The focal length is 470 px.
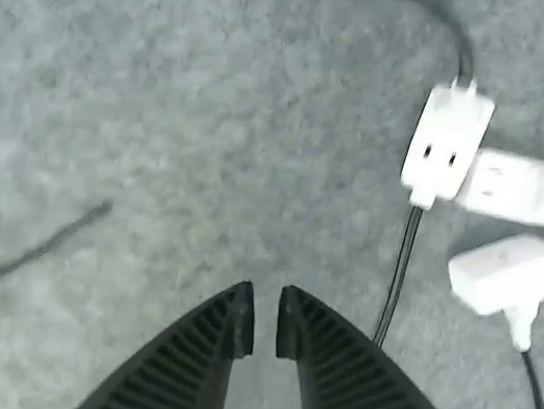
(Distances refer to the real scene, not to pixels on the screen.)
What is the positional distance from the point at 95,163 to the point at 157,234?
0.047 meters

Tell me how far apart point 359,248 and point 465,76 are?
100 millimetres

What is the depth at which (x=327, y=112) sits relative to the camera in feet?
0.779

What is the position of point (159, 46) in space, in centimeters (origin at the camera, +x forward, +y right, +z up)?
(23.4, -5.4, 7.6)

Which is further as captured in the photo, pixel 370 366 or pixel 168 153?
pixel 168 153

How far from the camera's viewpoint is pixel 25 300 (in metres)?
0.260

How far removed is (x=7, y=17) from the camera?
233mm

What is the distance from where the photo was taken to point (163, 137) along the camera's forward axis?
0.242 metres

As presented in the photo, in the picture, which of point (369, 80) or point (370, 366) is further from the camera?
point (369, 80)

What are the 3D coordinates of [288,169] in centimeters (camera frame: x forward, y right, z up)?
(24.3, 0.9, 1.8)

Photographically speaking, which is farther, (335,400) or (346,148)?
(346,148)

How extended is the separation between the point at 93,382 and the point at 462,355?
20.7 cm

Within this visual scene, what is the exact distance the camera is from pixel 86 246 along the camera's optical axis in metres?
0.253

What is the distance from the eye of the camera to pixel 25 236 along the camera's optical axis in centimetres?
25.3

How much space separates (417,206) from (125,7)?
17.3 centimetres

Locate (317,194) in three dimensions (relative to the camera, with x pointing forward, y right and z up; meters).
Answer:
(0.245, 0.024, 0.005)

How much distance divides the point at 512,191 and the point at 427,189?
0.041 metres

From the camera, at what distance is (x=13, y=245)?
0.834 feet

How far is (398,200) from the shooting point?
245 millimetres

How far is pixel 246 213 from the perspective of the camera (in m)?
0.248

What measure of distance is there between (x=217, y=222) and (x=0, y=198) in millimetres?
113
